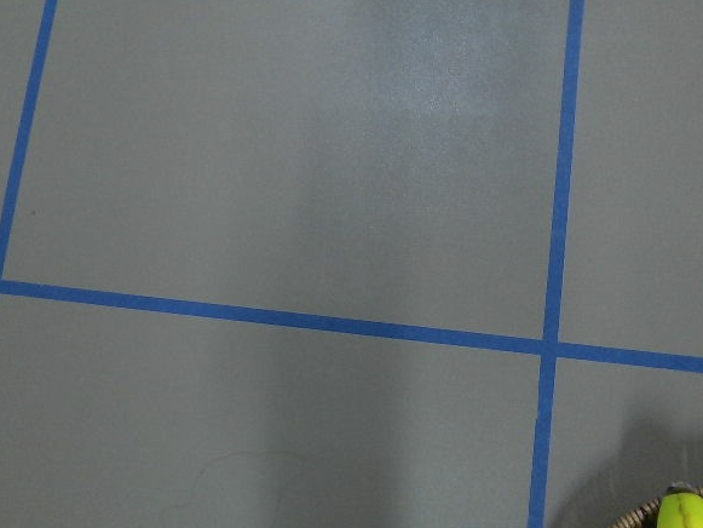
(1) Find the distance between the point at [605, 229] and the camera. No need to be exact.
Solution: roughly 37 cm
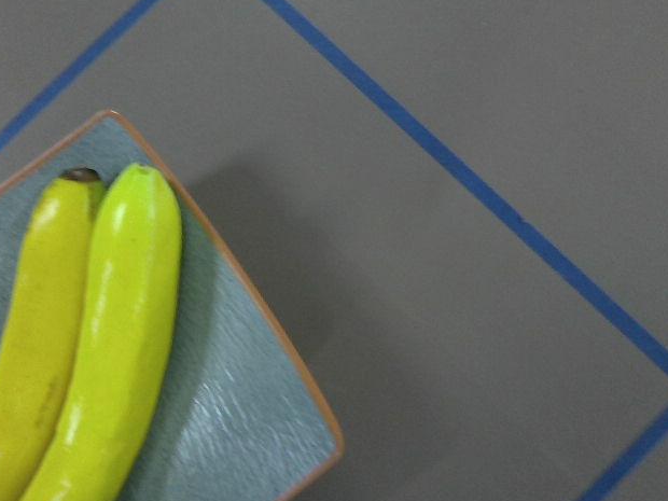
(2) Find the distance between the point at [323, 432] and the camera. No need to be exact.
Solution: roughly 23 cm
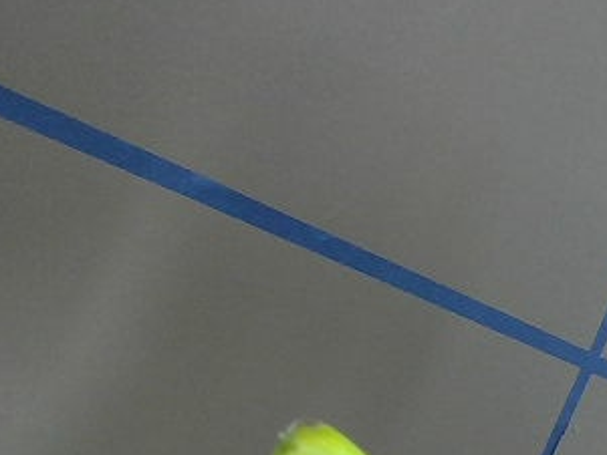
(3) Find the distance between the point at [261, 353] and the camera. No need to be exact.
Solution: roughly 41 cm
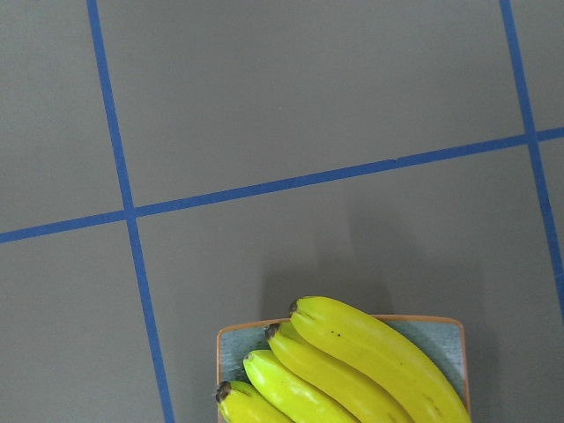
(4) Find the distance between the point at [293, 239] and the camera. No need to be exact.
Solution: roughly 41 cm
